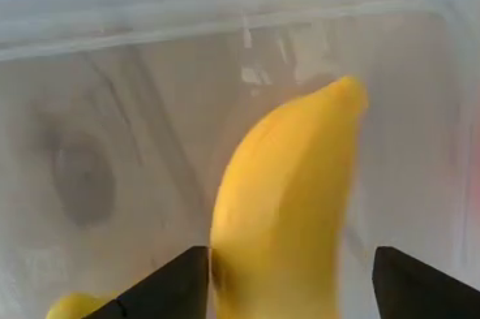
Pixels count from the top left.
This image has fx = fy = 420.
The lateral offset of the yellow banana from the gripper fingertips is 5 mm left.
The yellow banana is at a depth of 102 mm.
